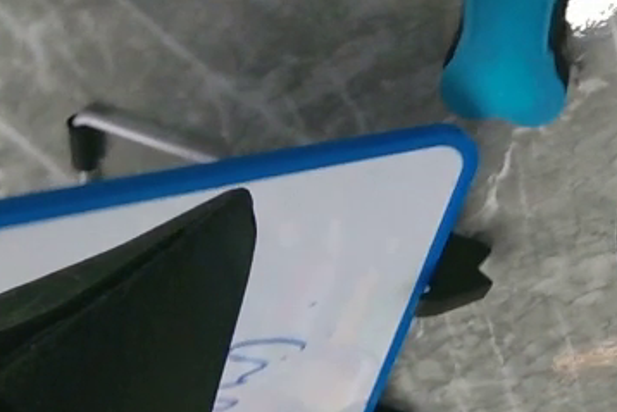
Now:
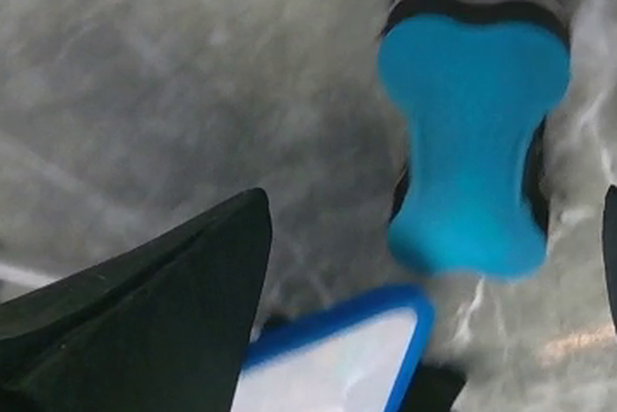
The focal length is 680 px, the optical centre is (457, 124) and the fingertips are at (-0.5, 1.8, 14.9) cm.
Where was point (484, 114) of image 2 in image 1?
out of view
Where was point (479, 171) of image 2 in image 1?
[516, 22]
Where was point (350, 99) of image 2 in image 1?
out of view
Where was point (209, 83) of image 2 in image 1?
out of view
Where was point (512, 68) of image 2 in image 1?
out of view
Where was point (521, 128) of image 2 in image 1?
out of view
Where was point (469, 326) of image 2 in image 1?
[496, 196]
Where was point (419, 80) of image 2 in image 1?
out of view
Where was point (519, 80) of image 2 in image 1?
out of view
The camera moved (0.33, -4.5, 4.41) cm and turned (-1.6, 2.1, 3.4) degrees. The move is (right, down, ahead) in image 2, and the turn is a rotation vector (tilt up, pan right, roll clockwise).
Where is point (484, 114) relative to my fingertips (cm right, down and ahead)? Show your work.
Same point in image 1: out of view, so can't triangulate
Depth by eye ≈ 13.6 cm
Right of the camera = (x - centre x) × depth / focal length = (484 - 457) × 13.6 / 680 = 0.5 cm
Down from the camera = (y - centre y) × depth / focal length = (114 - 124) × 13.6 / 680 = -0.2 cm
From the fingertips = (right, down, depth) - fingertips = (0.5, -0.2, 13.6) - (-0.5, 1.8, 14.9) = (1.0, -2.0, -1.3) cm
Is that point where the fingertips would close? no
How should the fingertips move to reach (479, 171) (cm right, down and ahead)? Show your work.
Same point in image 1: (516, 22)
Lens distortion: small
With the camera's turn undone = (516, 22) rotated by (1.6, -2.1, -3.4) degrees = (484, 0)
Shift in y = 0 - 171 = -171 px
Pixels from centre = 0 - 124 = -124 px
Depth = (focal length × move down - pixels from centre × move ahead) / shift = (680 × (-4.5) - (-124) × 4.41) / (-171) = (-3060 - (-546.84)) / (-171) = -2513.16 / (-171) = 14.7 cm
Right of the camera = (x - centre x) × depth / focal length = (479 - 457) × 14.7 / 680 = 0.5 cm
Down from the camera = (y - centre y) × depth / focal length = (171 - 124) × 14.7 / 680 = 1.0 cm
From the fingertips = (right, down, depth) - fingertips = (0.5, 1.0, 14.7) - (-0.5, 1.8, 14.9) = (1.0, -0.8, -0.2) cm
Is that point where the fingertips would close? yes
